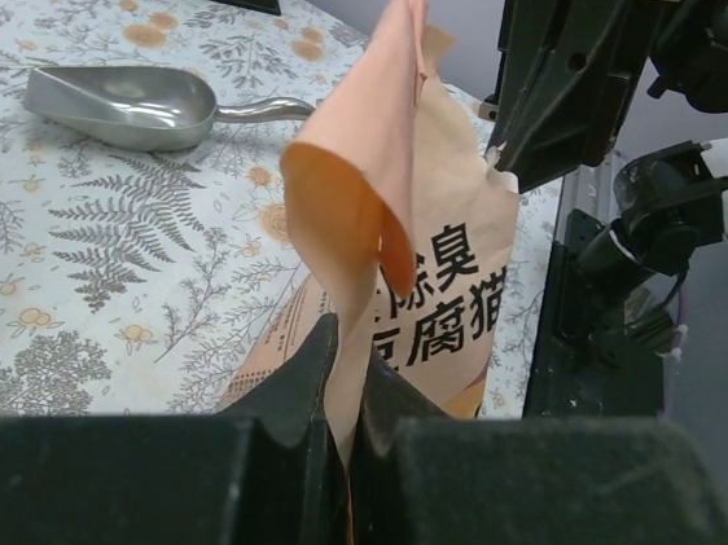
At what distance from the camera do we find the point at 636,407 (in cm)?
44.5

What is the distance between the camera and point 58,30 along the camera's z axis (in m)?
0.460

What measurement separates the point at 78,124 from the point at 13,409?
214mm

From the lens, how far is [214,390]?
12.44 inches

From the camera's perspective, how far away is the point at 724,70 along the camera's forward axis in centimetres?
30.2

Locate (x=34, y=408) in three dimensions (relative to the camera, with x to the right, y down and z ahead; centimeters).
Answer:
(-18.2, 7.5, 27.2)

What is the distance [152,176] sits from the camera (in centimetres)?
39.8

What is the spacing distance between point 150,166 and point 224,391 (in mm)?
205

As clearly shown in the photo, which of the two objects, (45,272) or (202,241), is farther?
(202,241)

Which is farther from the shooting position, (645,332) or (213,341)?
(645,332)

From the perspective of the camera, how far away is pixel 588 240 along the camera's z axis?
0.557 meters

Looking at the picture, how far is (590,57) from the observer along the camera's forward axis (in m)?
0.236

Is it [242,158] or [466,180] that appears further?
[242,158]

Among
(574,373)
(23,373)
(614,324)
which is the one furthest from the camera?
(614,324)

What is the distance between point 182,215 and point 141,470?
38.1cm

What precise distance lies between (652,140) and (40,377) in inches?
29.61

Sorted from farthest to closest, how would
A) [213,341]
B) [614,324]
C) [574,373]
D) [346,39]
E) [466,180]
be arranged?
[346,39] > [614,324] > [574,373] > [213,341] > [466,180]

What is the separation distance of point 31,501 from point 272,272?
36.0cm

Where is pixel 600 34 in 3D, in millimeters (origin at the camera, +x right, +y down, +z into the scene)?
(108, -109, 232)

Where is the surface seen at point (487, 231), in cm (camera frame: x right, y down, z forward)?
(4.8, -1.6, 19.9)

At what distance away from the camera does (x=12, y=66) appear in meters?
0.412

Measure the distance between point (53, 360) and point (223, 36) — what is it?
407 millimetres

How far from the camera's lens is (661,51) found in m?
0.303
